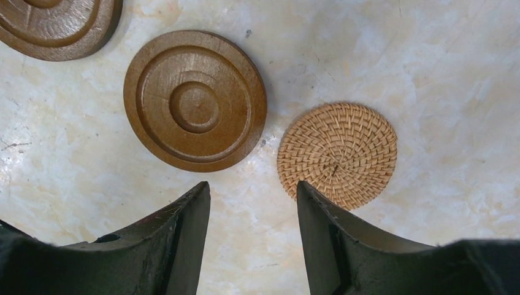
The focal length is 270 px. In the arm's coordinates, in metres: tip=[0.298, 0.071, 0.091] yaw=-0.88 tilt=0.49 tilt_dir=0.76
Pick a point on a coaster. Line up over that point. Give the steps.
Coaster: at (338, 145)
Spot straight below the gripper: (257, 144)
Gap right in the image: about 0.065 m
Gap up in the image: about -0.002 m
Image right, in the arm's axes = (cos(yaw), sin(yaw)) = (cos(-0.88), sin(-0.88)) = (0.637, -0.771)
Image up, in the arm's axes = (-sin(yaw), cos(yaw)) = (0.771, 0.637)
Move = gap right * image right + gap up * image up = 0.065 * (0.637, -0.771) + (-0.002) * (0.771, 0.637) = (0.040, -0.051) m
New position = tip + move = (0.298, 0.071) + (0.040, -0.051) = (0.338, 0.020) m
Distance to move = sqrt(0.040^2 + (-0.051)^2) = 0.065 m
Already lined up (within 0.02 m)? 0.065 >= 0.02, so no
